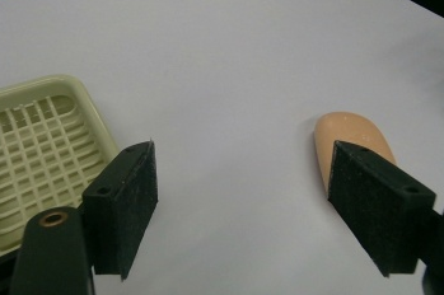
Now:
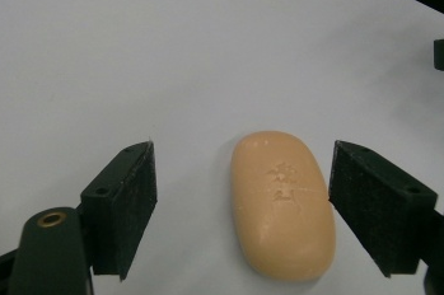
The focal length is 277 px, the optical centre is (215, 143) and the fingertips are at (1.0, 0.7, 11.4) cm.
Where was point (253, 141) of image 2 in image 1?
[334, 117]
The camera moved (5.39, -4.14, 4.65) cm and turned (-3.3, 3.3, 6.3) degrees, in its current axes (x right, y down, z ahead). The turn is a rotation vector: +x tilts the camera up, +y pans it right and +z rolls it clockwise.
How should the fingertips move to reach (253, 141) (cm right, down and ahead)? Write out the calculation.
In image 1: (334, 117)
Lens distortion: small
Without the rotation = (334, 117) rotated by (3.3, -3.3, -6.3) degrees = (312, 90)
Disparity in x = 312 − 253 = 59 px
Pixels from centre = 312 − 215 = 97 px
Depth = (focal length × move right − pixels from centre × move ahead) / disparity = (277 × 5.39 − 97 × 4.65) / 59 = (1493.03 − 451.05) / 59 = 1041.98 / 59 = 17.7 cm
Right of the camera = (x − centre x) × depth / focal length = (253 − 215) × 17.7 / 277 = 2.4 cm
Down from the camera = (y − centre y) × depth / focal length = (141 − 143) × 17.7 / 277 = -0.1 cm
From the fingertips = (right, down, depth) − fingertips = (2.4, -0.1, 17.7) − (1.0, 0.7, 11.4) = (1.4, -0.8, 6.3) cm
Between the fingers? no
